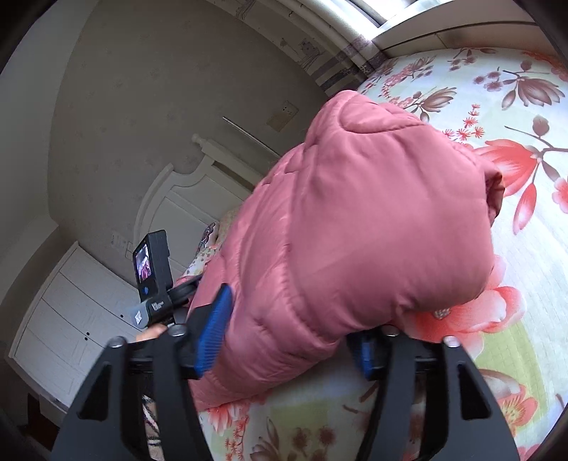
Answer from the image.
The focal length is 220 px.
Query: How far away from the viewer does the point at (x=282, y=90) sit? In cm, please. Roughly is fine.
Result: 101 cm.
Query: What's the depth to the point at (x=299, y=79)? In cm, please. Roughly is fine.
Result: 97 cm.
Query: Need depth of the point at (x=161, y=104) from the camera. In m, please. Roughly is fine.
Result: 1.02 m.
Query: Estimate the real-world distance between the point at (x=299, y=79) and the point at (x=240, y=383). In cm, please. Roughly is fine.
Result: 127 cm.
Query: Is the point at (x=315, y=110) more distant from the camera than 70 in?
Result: Nope.
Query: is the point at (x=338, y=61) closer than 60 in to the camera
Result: Yep.
